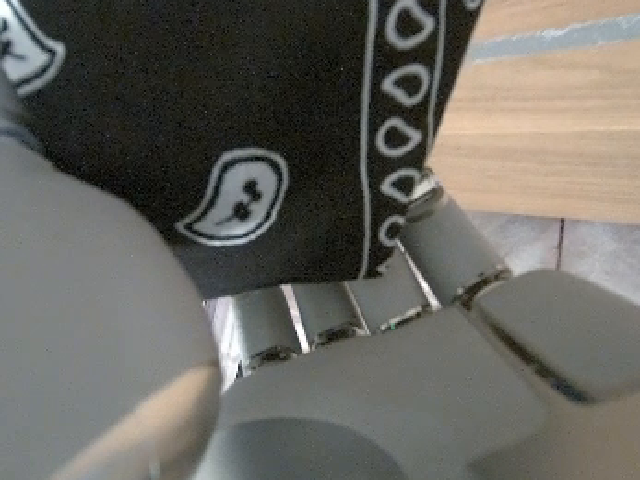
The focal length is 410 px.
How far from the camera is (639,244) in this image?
43.6 cm

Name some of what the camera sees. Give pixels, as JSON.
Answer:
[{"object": "bandana", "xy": [222, 61]}]

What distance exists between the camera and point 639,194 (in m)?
0.386

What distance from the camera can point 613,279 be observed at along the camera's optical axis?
43.6 cm

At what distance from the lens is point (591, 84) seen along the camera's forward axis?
0.924 feet

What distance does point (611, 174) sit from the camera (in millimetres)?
369

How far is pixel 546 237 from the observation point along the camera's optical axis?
483mm

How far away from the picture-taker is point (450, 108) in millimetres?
345

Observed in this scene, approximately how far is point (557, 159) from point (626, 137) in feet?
0.183

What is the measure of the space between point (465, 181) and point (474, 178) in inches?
0.56

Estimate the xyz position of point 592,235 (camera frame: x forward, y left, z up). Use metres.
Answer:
(0.459, -0.285, 0.005)

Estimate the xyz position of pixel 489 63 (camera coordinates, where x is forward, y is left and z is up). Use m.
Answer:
(0.289, -0.114, 0.110)

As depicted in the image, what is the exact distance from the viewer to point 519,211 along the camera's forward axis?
488 mm

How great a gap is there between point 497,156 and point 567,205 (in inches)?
4.25
